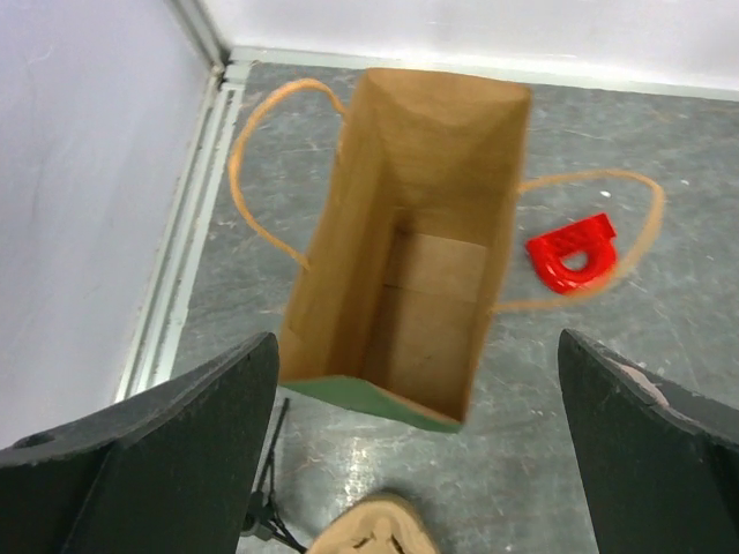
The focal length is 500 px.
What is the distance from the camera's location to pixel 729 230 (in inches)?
21.02

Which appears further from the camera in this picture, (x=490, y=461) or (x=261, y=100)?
(x=261, y=100)

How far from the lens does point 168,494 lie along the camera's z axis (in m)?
0.087

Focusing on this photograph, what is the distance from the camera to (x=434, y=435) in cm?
50.7

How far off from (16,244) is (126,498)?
47.0 centimetres

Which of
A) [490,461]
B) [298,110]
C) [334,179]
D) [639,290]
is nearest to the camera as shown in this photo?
[334,179]

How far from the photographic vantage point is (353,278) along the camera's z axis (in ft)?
1.348

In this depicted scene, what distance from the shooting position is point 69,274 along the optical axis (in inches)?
20.63

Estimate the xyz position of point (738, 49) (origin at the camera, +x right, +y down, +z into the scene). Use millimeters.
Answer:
(438, -272, 545)

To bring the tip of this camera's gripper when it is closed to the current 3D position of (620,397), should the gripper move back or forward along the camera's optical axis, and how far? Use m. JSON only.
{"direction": "back", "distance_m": 0.054}

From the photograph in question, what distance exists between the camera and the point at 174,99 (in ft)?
2.145

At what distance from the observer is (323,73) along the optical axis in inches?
26.22

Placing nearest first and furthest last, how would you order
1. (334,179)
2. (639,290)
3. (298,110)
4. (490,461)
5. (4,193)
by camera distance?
(334,179)
(4,193)
(490,461)
(639,290)
(298,110)

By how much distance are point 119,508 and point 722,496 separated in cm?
8.4

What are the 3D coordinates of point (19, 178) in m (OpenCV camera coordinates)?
(-0.296, -0.084, 0.454)

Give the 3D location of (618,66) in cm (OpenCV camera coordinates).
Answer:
(31.7, -27.0, 60.4)

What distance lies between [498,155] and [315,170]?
290mm

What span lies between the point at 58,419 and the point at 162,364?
10.5 cm

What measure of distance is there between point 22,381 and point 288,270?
0.263 m

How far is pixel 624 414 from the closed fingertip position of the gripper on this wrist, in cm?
6.6

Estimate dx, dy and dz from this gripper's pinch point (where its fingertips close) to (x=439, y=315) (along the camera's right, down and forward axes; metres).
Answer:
(0.063, 0.023, 0.394)

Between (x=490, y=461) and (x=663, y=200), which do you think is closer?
(x=490, y=461)

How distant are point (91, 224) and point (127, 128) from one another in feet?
0.379

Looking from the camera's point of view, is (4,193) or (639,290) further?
(639,290)

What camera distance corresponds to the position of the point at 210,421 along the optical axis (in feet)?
0.342

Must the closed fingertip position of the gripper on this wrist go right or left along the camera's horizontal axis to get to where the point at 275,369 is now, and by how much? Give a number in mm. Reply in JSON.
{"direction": "left", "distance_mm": 41}

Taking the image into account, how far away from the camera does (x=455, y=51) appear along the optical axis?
63.8 cm
